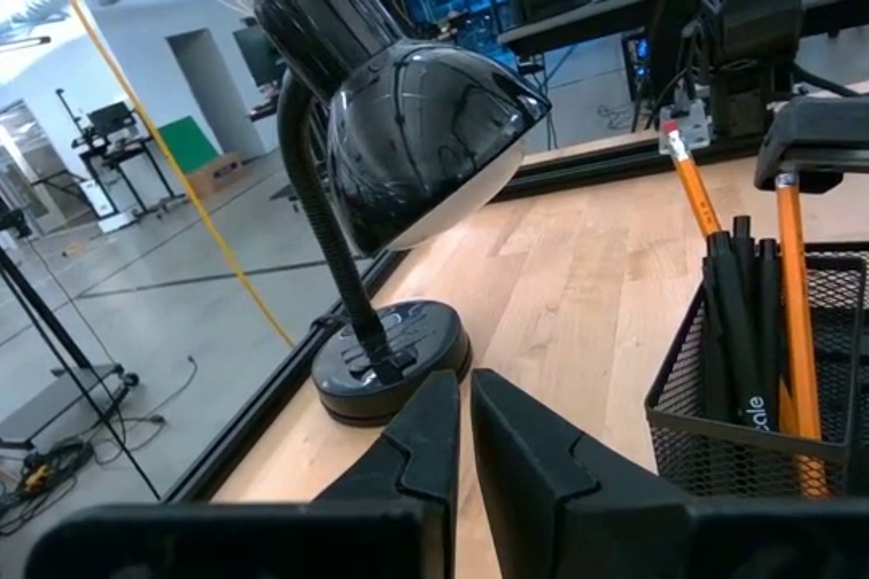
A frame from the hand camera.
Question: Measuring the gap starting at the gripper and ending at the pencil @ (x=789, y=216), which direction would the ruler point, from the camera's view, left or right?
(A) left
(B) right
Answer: (B) right

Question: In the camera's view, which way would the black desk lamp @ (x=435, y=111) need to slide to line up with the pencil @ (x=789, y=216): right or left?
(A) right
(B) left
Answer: (A) right

